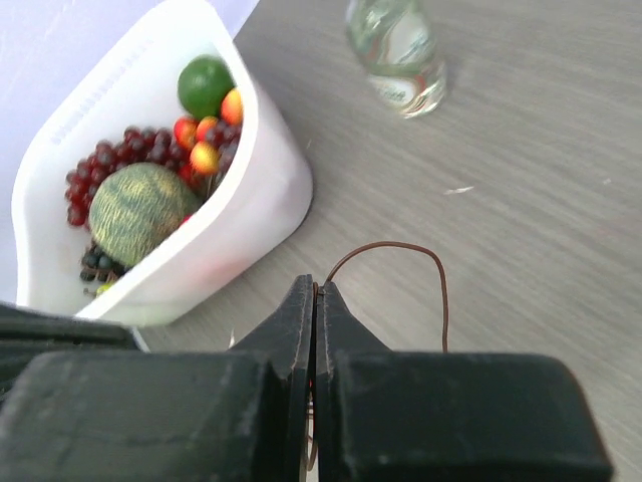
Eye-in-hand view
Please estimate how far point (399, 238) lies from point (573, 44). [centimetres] Point (399, 238) and point (573, 44) are 22.9cm apart.
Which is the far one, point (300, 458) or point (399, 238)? Of point (300, 458) and point (399, 238), the one sitting further away is point (399, 238).
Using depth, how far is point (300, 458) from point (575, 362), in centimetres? From point (300, 458) to point (575, 362) it is 29.1cm.
